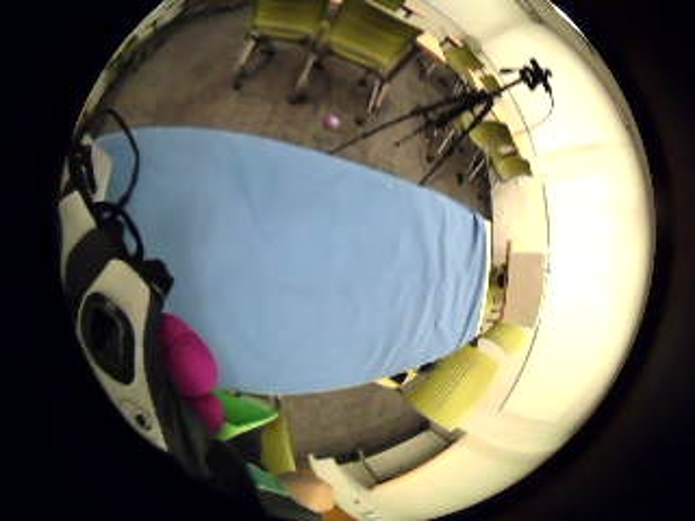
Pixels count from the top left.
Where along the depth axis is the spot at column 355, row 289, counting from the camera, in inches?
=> Depth: 11 in.
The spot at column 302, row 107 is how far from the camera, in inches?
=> Maybe 35 in.
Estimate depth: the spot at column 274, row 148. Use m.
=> Looks like 0.22 m.
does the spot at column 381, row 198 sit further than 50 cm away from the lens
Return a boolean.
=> false
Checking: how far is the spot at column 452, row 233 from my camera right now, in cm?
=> The camera is 39 cm from the spot at column 452, row 233.
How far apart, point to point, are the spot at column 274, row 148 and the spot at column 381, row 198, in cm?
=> I get 21 cm.
